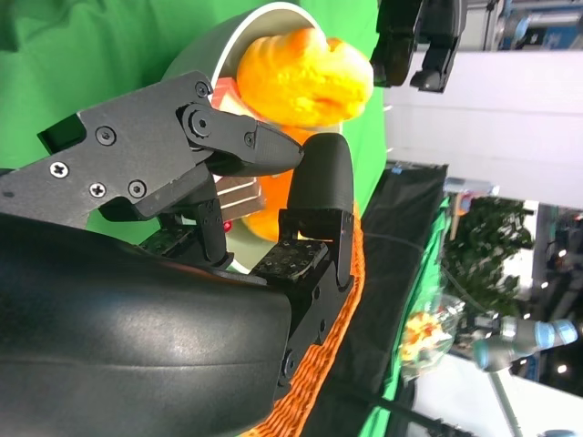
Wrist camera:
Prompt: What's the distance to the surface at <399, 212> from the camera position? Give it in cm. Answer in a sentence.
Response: The image puts the surface at <399, 212> at a depth of 116.4 cm.

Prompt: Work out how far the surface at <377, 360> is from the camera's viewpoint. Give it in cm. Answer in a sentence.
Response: In camera coordinates, the surface at <377, 360> has a depth of 90.7 cm.

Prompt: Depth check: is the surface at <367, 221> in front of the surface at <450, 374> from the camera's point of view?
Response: yes

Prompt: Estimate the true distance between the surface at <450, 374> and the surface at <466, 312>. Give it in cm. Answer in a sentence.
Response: Measured in 3D, the distance from the surface at <450, 374> to the surface at <466, 312> is 80.3 cm.

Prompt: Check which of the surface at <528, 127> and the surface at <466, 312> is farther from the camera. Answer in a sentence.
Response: Of the surface at <528, 127> and the surface at <466, 312>, the one farther from the camera is the surface at <528, 127>.

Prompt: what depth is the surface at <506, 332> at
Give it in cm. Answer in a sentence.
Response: The distance between the camera and the surface at <506, 332> comes out to 107.4 cm.

